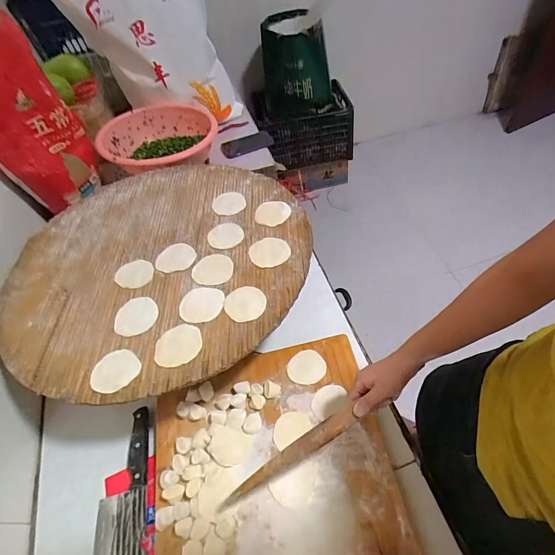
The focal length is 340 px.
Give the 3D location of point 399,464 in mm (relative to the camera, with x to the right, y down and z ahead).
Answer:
(207, 316, 537)

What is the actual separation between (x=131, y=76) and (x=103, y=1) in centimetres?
16.6

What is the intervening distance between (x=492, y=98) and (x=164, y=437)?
8.677 feet

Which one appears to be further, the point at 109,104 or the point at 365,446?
the point at 109,104

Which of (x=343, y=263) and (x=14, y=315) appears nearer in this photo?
(x=14, y=315)

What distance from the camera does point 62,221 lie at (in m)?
0.769

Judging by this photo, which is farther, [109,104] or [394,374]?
[109,104]

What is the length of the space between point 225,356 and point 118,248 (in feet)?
1.079

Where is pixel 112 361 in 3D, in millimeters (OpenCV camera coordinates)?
(-237, 126, 540)

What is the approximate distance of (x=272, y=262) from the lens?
62.6cm

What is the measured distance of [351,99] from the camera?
6.451 ft

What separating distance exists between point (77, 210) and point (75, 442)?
1.497 feet

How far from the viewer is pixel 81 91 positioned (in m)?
1.068

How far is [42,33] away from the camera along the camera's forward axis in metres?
1.389

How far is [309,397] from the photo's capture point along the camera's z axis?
0.600 m

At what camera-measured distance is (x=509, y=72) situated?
2040 mm

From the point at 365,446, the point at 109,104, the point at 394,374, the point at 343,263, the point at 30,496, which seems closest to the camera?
the point at 394,374

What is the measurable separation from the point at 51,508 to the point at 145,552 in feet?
0.603

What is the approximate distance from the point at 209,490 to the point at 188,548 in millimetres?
74

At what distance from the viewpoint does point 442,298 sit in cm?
171.3

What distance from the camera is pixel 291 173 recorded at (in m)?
1.968

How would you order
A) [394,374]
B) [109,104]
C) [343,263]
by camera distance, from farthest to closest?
[343,263] > [109,104] > [394,374]

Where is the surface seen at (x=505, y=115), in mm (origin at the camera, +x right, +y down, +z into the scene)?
(1502, -1062, 2105)
